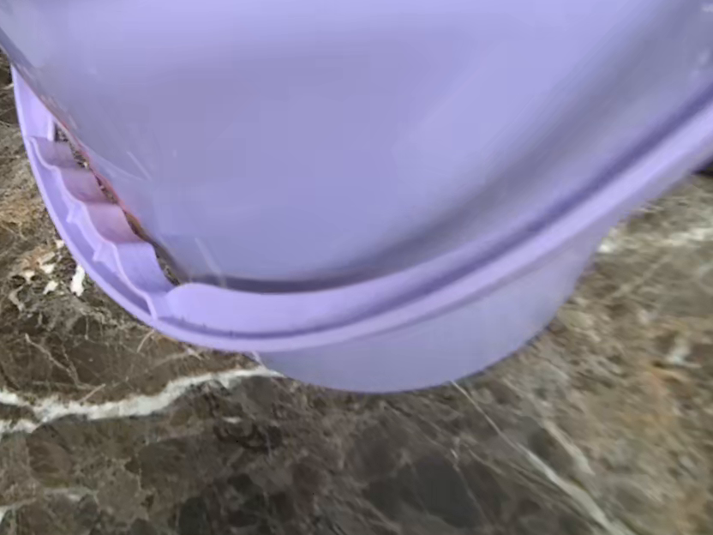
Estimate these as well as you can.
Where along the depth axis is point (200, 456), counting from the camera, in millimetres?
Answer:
Point (200, 456) sits about 195mm away.
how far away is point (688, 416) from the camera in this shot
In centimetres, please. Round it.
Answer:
Roughly 20cm.
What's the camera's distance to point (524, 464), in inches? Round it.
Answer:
Somewhere near 8in.
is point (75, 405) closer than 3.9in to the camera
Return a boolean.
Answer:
False
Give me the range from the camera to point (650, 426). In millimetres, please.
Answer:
Approximately 197mm.
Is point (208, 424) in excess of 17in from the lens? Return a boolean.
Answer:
False
